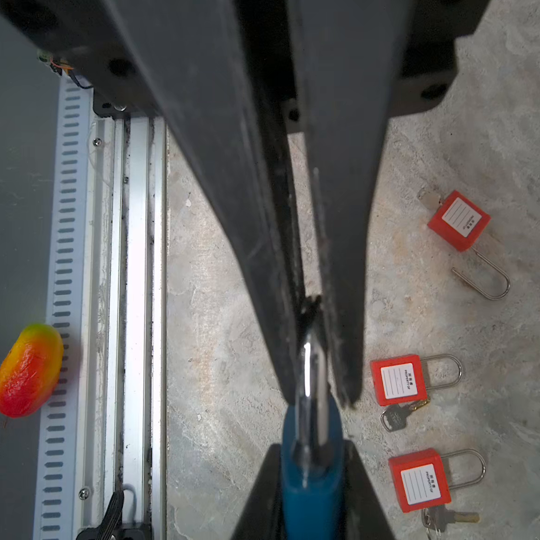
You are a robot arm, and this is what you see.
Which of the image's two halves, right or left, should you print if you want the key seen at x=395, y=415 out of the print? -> left
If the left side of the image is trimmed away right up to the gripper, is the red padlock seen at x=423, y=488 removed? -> no
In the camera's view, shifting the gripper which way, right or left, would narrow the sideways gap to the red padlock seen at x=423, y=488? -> right
